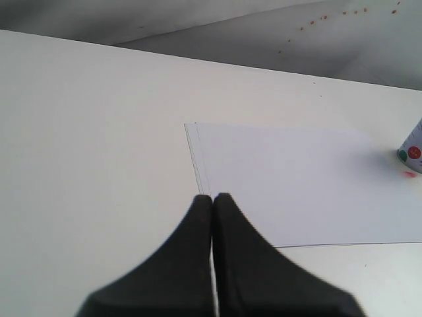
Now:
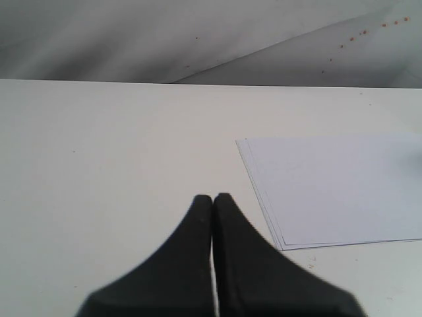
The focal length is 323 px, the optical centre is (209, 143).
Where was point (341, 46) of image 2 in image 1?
[301, 28]
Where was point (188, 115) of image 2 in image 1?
[135, 88]
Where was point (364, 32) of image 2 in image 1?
[325, 17]
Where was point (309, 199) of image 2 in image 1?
[251, 195]
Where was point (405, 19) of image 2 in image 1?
[365, 10]
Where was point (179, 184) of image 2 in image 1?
[118, 171]
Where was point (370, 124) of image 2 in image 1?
[317, 116]
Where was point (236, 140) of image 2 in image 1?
[184, 123]
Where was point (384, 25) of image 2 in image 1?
[344, 13]
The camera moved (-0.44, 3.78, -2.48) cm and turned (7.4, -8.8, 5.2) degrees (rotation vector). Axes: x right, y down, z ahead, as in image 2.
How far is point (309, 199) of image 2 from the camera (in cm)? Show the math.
In image 1: (251, 195)
Lens distortion: small
With the camera's turn undone = (251, 195) rotated by (-7.4, 8.8, -5.2) degrees = (312, 235)
Parallax in y = 235 - 199 = 36 px
Pixels from centre = 235 - 143 = 92 px
Depth = (focal length * move down - pixels from centre * move ahead) / parallax = (323 * 3.78 - 92 * (-2.48)) / 36 = (1220.94 - (-228.16)) / 36 = 1449.1 / 36 = 40.3 cm
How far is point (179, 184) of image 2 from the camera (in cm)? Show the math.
In image 1: (118, 171)
Lens distortion: small
With the camera's turn undone = (118, 171) rotated by (-7.4, 8.8, -5.2) degrees = (173, 218)
Parallax in y = 218 - 184 = 34 px
Pixels from centre = 218 - 143 = 75 px
Depth = (focal length * move down - pixels from centre * move ahead) / parallax = (323 * 3.78 - 75 * (-2.48)) / 34 = (1220.94 - (-186)) / 34 = 1406.94 / 34 = 41.4 cm
